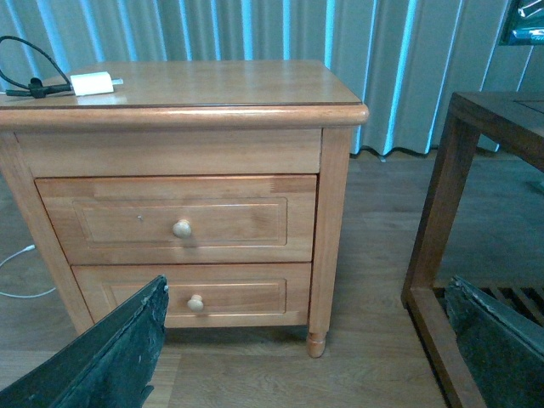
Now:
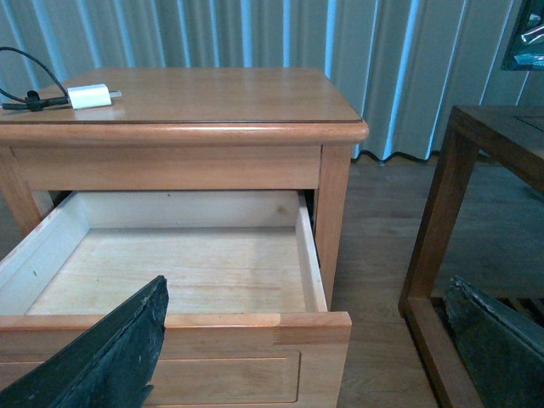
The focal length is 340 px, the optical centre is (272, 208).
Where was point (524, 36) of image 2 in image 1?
[521, 9]
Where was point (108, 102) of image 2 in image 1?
[110, 89]
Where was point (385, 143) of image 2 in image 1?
[385, 138]
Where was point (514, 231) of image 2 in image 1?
[516, 224]
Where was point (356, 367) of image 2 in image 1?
[359, 357]
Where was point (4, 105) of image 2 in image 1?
[8, 92]
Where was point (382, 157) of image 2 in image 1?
[382, 152]
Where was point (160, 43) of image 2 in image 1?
[161, 41]
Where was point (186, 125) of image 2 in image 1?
[188, 108]
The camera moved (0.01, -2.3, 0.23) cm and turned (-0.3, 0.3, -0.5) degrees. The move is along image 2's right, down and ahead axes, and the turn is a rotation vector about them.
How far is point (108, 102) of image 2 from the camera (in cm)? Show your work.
Match in image 1: (110, 89)
Lens distortion: small
With the camera's turn undone = (110, 89) rotated by (0.3, -0.3, 0.5) degrees = (109, 85)
Parallax in y = 85 − 102 = -17 px
Pixels from centre = 85 − 208 = -123 px
Depth = (focal length × move down − pixels from centre × move ahead) ÷ parallax = (340 × (-2.3) − (-123) × 0.23) ÷ (-17) = (-782 − (-28.29)) ÷ (-17) = -753.71 ÷ (-17) = 44.3 cm
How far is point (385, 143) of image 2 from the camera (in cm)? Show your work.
Match in image 1: (385, 138)
Lens distortion: small
With the camera's turn undone = (385, 138) rotated by (0.3, -0.3, 0.5) degrees = (384, 137)
Parallax in y = 137 − 143 = -6 px, too small to triangulate
Depth by eye ≈ 152.1 cm
